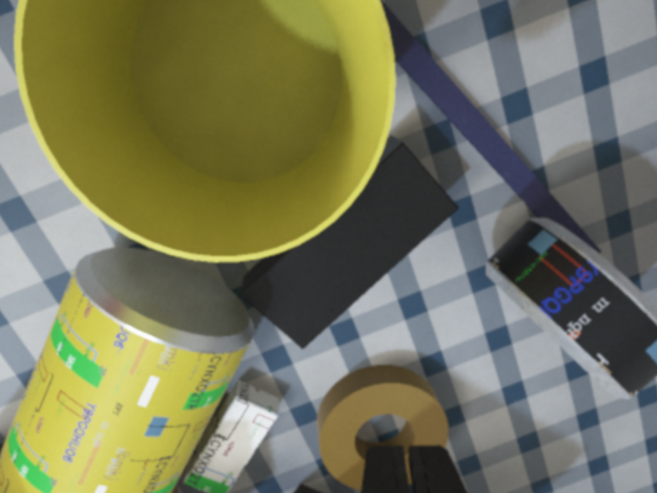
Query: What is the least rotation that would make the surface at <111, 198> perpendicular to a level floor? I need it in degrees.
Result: 0 degrees
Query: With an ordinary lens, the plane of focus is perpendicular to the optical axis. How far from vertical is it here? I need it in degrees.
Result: 72 degrees
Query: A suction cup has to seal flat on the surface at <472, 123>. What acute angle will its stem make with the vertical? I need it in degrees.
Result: 0 degrees
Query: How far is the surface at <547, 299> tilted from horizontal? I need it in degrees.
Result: 49 degrees
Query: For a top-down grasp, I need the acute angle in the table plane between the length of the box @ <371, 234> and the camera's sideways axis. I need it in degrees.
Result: 43 degrees
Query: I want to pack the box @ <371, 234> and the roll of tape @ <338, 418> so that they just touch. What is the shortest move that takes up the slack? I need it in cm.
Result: 3.8 centimetres
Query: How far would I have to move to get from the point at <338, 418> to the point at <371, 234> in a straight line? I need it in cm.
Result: 10.0 centimetres
